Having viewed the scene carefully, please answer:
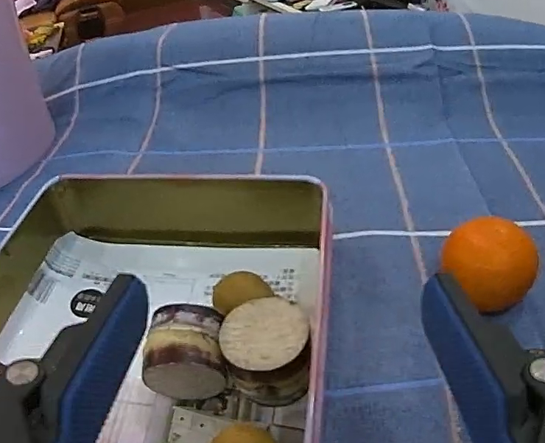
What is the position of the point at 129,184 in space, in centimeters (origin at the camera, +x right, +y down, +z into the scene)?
(-7.3, -1.8, 22.1)

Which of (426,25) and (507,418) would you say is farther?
(426,25)

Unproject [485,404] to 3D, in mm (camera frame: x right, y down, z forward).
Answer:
(40, 36, 75)

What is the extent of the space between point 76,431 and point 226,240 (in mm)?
171

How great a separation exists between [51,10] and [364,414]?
3368 mm

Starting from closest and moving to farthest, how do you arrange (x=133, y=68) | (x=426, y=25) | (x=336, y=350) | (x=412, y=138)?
(x=336, y=350) → (x=412, y=138) → (x=426, y=25) → (x=133, y=68)

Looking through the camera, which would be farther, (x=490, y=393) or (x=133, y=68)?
(x=133, y=68)

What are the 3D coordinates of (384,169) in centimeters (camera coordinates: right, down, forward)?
(7.2, -3.2, 28.1)

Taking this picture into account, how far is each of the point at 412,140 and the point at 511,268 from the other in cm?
15.1

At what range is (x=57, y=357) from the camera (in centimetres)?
8.1

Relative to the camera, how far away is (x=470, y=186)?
10.25 inches

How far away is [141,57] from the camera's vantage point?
36.3cm

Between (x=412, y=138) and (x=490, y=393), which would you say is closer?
(x=490, y=393)

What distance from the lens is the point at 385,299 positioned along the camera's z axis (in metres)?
0.205

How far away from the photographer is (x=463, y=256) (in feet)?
0.602

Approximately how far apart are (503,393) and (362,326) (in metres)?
0.126

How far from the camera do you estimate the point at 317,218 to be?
0.213 m

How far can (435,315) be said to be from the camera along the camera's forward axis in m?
0.105

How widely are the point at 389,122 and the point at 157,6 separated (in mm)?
4203

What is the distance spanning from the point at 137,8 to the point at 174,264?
4.251 metres

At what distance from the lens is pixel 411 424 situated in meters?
0.156

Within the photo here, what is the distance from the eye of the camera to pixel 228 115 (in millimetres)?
339

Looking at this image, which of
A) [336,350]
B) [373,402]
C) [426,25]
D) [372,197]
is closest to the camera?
[373,402]
